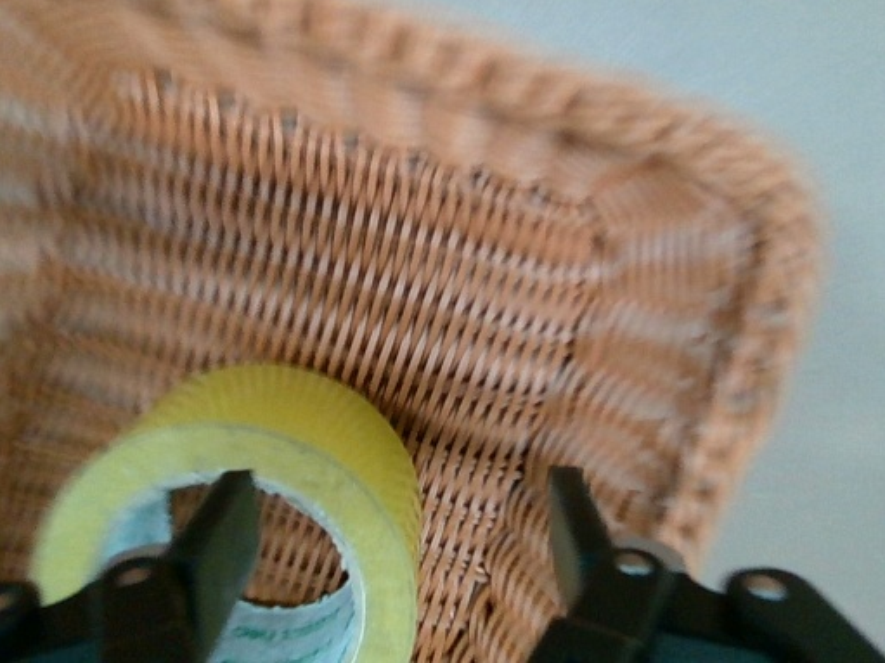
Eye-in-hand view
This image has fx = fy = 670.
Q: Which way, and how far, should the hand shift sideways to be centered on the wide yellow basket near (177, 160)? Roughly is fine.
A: 0.08 m left
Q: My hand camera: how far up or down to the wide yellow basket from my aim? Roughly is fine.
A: 0.08 m up
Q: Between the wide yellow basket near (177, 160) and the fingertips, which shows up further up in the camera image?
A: the wide yellow basket near (177, 160)
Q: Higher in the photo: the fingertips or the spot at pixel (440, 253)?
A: the spot at pixel (440, 253)
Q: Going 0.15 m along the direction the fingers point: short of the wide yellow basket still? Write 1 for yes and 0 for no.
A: 0
